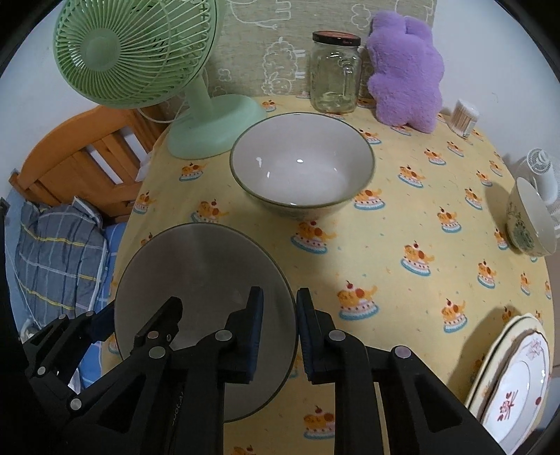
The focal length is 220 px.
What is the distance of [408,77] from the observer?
8.24 inches

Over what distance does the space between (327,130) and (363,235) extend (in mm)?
116

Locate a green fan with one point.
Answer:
[139, 52]

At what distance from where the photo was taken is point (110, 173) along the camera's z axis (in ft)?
1.63

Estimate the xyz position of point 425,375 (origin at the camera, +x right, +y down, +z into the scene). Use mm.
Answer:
(51, 47, 50)

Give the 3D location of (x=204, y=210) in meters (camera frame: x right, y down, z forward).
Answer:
(-0.085, -0.034, 0.237)

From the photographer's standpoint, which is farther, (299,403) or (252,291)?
(299,403)

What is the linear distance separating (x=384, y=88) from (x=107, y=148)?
0.64 metres

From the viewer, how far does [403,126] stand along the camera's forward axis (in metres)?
0.29

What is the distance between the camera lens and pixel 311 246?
8.17 inches

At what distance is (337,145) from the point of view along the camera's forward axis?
20.1 cm

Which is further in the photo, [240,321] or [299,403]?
[299,403]

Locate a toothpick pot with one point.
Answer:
(463, 117)

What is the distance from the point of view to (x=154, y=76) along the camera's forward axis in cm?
13.8

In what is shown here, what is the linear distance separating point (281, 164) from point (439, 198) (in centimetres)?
20.8

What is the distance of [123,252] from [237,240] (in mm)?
193

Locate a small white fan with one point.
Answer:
(540, 172)

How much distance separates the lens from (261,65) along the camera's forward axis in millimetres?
300

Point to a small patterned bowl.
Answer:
(528, 220)

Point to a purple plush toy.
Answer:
(402, 70)

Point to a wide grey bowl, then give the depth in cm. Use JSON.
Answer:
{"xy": [196, 280], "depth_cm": 15.2}

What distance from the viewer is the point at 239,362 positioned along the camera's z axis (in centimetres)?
6.7

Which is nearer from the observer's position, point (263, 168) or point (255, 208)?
point (263, 168)
